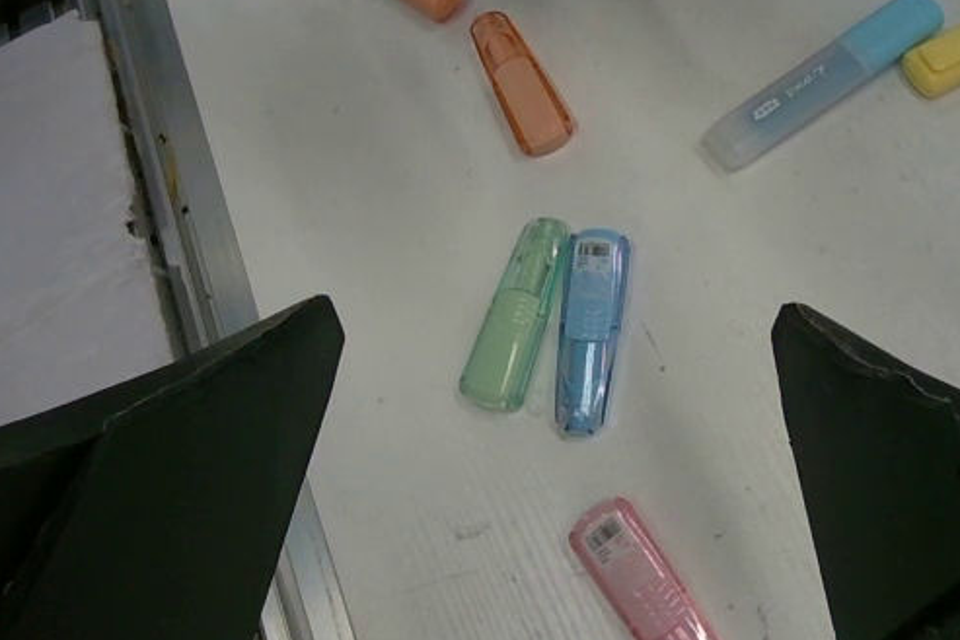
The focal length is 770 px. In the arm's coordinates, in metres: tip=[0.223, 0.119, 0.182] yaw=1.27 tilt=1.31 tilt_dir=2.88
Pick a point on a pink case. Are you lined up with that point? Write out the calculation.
Pink case: at (653, 596)
Going straight down, the gripper lands at: (632, 450)
Gap right in the image ≈ 0.008 m
Gap up in the image ≈ -0.052 m
Image right, in the arm's axes = (cos(yaw), sin(yaw)) = (cos(1.27), sin(1.27)) = (0.296, 0.955)
Image up, in the arm's axes = (-sin(yaw), cos(yaw)) = (-0.955, 0.296)
Move = gap right · image right + gap up · image up = 0.008 · (0.296, 0.955) + (-0.052) · (-0.955, 0.296) = (0.052, -0.008) m
Goal = tip + move = (0.223, 0.119) + (0.052, -0.008) = (0.275, 0.111) m
Length of the move = √(0.052² + (-0.008)²) = 0.053 m
Lined up (within 0.02 m)? 0.053 ≥ 0.02, so no
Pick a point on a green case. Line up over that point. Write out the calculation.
Green case: at (515, 316)
Going straight down, the gripper lands at: (632, 450)
Gap right in the image ≈ -0.047 m
Gap up in the image ≈ 0.053 m
Image right, in the arm's axes = (cos(yaw), sin(yaw)) = (cos(1.27), sin(1.27)) = (0.296, 0.955)
Image up, in the arm's axes = (-sin(yaw), cos(yaw)) = (-0.955, 0.296)
Move = gap right · image right + gap up · image up = -0.047 · (0.296, 0.955) + 0.053 · (-0.955, 0.296) = (-0.065, -0.029) m
Goal = tip + move = (0.223, 0.119) + (-0.065, -0.029) = (0.158, 0.090) m
Length of the move = √((-0.065)² + (-0.029)²) = 0.071 m
Lined up to begin with (within 0.02 m)? 0.071 ≥ 0.02, so no
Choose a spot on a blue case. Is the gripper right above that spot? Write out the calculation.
Blue case: at (592, 329)
Going straight down, the gripper lands at: (632, 450)
Gap right in the image ≈ -0.014 m
Gap up in the image ≈ 0.046 m
Image right, in the arm's axes = (cos(yaw), sin(yaw)) = (cos(1.27), sin(1.27)) = (0.296, 0.955)
Image up, in the arm's axes = (-sin(yaw), cos(yaw)) = (-0.955, 0.296)
Move = gap right · image right + gap up · image up = -0.014 · (0.296, 0.955) + 0.046 · (-0.955, 0.296) = (-0.048, 0.000) m
Goal = tip + move = (0.223, 0.119) + (-0.048, 0.000) = (0.175, 0.119) m
Length of the move = √((-0.048)² + 0.000²) = 0.048 m
Lined up (within 0.02 m)? 0.048 ≥ 0.02, so no
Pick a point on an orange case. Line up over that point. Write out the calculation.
Orange case: at (524, 80)
Going straight down, the gripper lands at: (632, 450)
Gap right in the image ≈ -0.046 m
Gap up in the image ≈ 0.169 m
Image right, in the arm's axes = (cos(yaw), sin(yaw)) = (cos(1.27), sin(1.27)) = (0.296, 0.955)
Image up, in the arm's axes = (-sin(yaw), cos(yaw)) = (-0.955, 0.296)
Move = gap right · image right + gap up · image up = -0.046 · (0.296, 0.955) + 0.169 · (-0.955, 0.296) = (-0.175, 0.006) m
Goal = tip + move = (0.223, 0.119) + (-0.175, 0.006) = (0.048, 0.125) m
Length of the move = √((-0.175)² + 0.006²) = 0.175 m
Lined up to begin with (within 0.02 m)? 0.175 ≥ 0.02, so no
